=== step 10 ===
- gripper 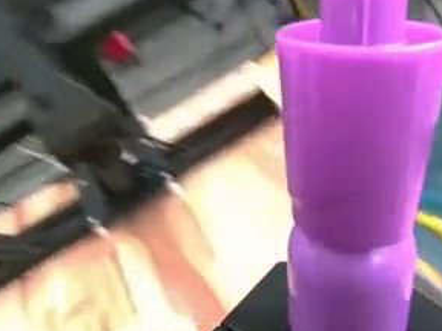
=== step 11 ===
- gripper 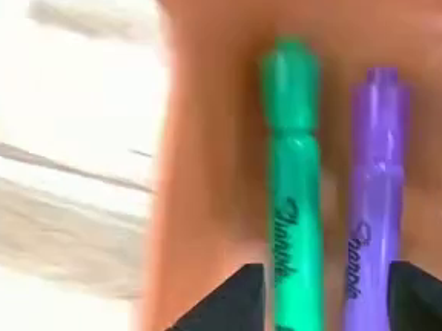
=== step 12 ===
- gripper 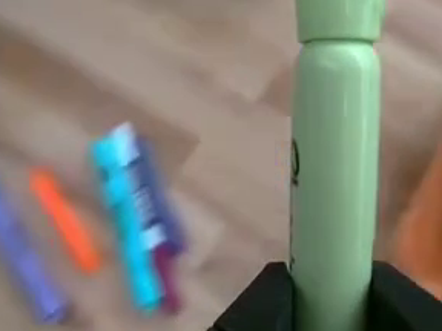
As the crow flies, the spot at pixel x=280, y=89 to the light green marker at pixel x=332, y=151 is 28.3 cm.
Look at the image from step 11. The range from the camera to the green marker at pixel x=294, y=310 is 15.2 cm.
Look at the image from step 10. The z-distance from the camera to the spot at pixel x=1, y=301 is 64.8 cm.
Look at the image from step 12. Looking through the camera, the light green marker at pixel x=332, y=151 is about 8.5 cm away.
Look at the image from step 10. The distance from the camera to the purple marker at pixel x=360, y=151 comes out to 5.6 cm.
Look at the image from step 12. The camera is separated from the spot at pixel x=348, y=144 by 8.5 cm.
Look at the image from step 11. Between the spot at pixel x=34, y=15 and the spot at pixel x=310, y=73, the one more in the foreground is the spot at pixel x=310, y=73.
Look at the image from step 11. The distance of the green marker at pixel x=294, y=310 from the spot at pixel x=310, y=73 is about 7.3 cm.
